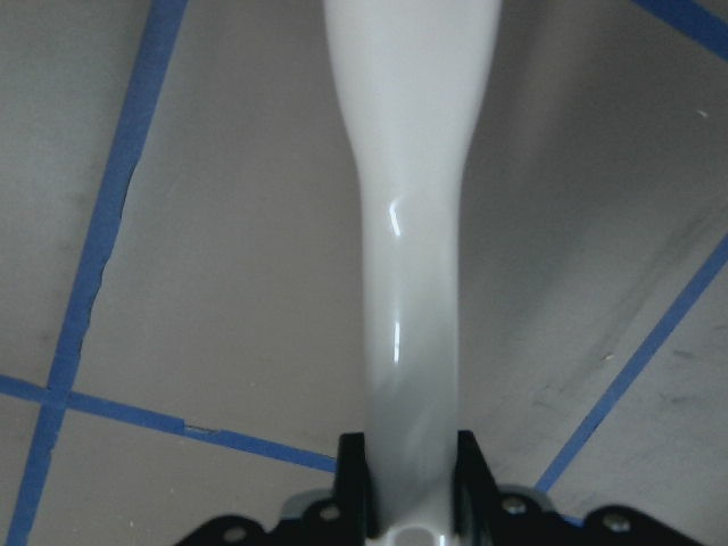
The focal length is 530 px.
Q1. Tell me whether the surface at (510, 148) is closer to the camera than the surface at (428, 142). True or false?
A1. false

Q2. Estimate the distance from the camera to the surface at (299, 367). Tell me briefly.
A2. Close to 234 mm.

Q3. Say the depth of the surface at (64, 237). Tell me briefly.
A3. Around 195 mm.

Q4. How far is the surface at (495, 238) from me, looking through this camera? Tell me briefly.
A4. 217 mm, roughly.

